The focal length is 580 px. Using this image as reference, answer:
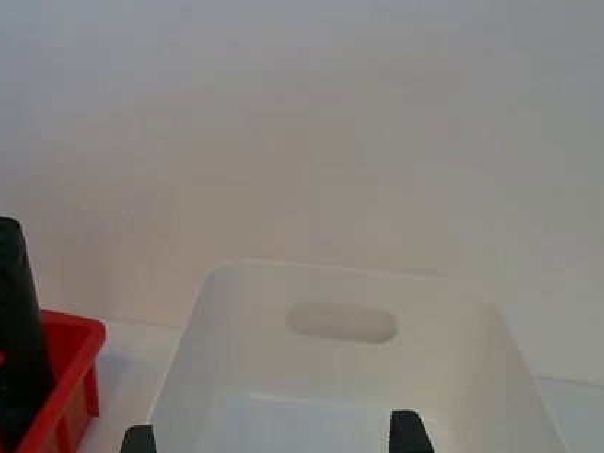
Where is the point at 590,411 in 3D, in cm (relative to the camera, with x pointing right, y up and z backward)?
(22.9, -14.8, -46.4)

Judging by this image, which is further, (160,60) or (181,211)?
(181,211)

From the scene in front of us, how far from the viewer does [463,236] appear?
0.443 m

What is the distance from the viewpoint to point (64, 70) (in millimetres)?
410

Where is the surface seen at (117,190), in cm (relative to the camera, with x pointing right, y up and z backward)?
(-14.8, 2.9, -45.2)

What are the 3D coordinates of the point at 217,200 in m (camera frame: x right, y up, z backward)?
(-0.067, 0.020, -0.448)

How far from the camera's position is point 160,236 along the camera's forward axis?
468mm

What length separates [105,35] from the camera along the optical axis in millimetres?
398

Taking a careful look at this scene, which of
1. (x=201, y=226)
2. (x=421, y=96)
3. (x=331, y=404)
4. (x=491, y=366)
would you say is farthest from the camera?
(x=201, y=226)

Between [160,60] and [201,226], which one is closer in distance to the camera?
[160,60]

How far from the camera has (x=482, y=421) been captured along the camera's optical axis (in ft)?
1.204

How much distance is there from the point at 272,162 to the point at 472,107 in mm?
143

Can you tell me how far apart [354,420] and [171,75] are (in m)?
0.284

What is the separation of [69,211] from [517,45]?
35.5 cm

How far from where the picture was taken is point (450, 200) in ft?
1.415

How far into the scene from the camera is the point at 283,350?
0.422 meters

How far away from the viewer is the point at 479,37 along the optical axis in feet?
1.245

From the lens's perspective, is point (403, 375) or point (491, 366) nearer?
point (491, 366)

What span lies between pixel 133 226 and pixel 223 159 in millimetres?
100

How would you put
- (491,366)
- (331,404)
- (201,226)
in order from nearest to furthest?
(491,366) → (331,404) → (201,226)

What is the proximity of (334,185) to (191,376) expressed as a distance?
0.582 ft

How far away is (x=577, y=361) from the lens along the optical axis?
487 millimetres

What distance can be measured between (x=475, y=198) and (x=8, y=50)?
357mm
